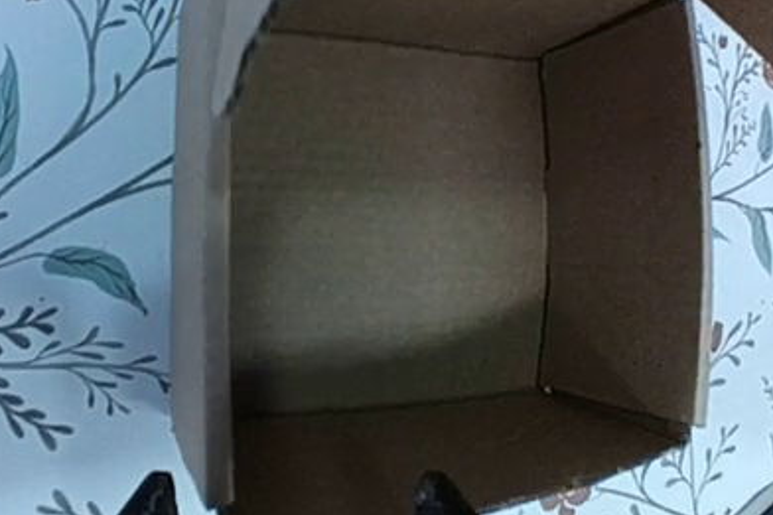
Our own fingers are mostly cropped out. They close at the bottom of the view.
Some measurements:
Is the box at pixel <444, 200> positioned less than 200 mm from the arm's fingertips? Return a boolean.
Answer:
True
